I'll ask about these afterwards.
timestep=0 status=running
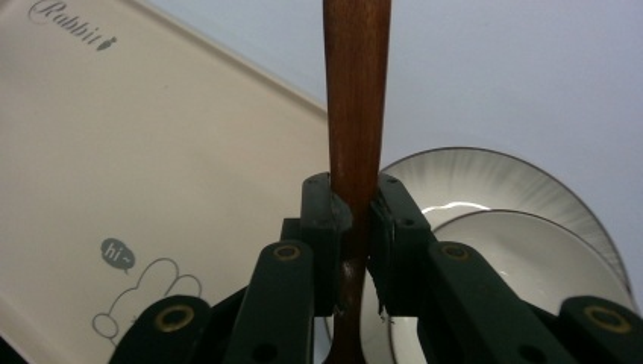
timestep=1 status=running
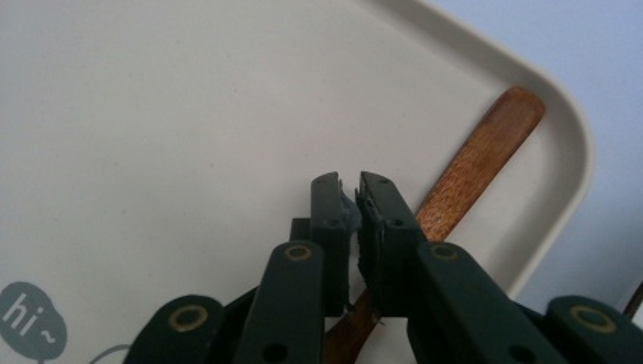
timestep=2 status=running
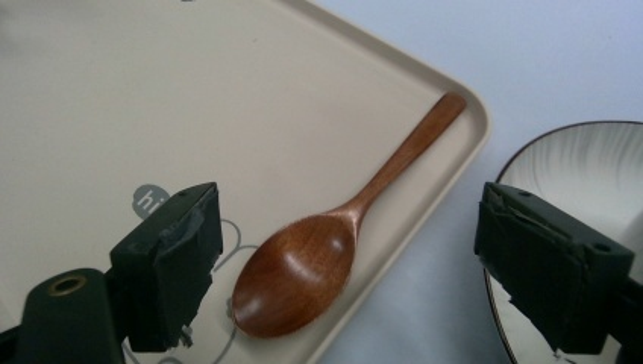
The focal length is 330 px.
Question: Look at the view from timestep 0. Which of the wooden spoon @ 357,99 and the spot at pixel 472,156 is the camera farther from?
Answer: the spot at pixel 472,156

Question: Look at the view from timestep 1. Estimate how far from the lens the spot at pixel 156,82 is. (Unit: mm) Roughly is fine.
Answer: 137 mm

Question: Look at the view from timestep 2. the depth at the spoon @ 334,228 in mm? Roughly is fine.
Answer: 159 mm

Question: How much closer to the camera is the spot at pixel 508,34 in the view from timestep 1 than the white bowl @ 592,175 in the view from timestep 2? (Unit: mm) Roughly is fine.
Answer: 44 mm

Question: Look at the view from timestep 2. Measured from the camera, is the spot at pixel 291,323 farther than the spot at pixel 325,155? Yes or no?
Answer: no

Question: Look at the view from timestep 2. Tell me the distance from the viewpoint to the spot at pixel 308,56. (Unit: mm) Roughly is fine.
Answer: 238 mm

